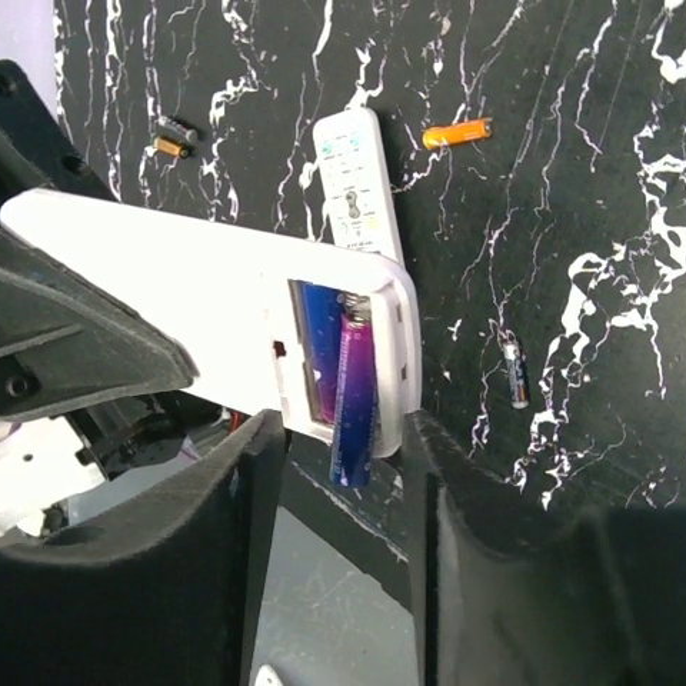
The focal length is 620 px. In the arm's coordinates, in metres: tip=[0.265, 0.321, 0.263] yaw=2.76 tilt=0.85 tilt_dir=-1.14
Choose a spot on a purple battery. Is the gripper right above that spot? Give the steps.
Purple battery: pixel (353, 386)
Spot straight below the gripper: (339, 422)
Error right in the picture ≈ 0.004 m
Error up in the picture ≈ 0.010 m
Picture right, in the arm's axes = (cos(yaw), sin(yaw)) = (cos(2.76), sin(2.76)) = (-0.928, 0.372)
Picture up, in the arm's axes = (-sin(yaw), cos(yaw)) = (-0.372, -0.928)
Move = error right · picture right + error up · picture up = 0.004 · (-0.928, 0.372) + 0.010 · (-0.372, -0.928) = (-0.007, -0.008) m
New position = tip + move = (0.265, 0.321) + (-0.007, -0.008) = (0.258, 0.313) m
Length of the move = √((-0.007)² + (-0.008)²) = 0.011 m
Lined up (within 0.02 m)? 0.011 < 0.02, so yes
